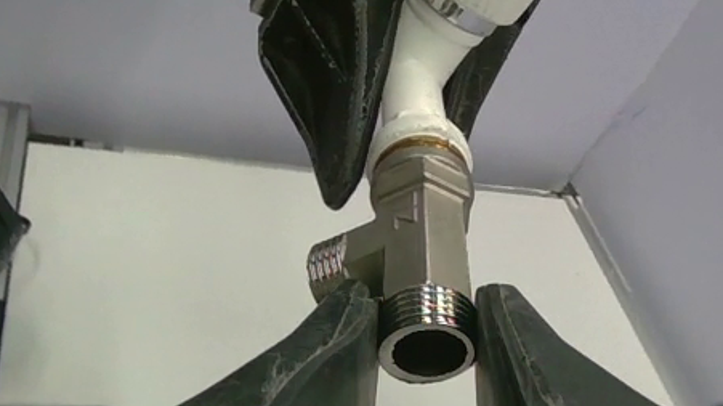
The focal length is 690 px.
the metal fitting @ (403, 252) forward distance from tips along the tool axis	0.9 cm.
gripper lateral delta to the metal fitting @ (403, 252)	0.5 cm to the left.
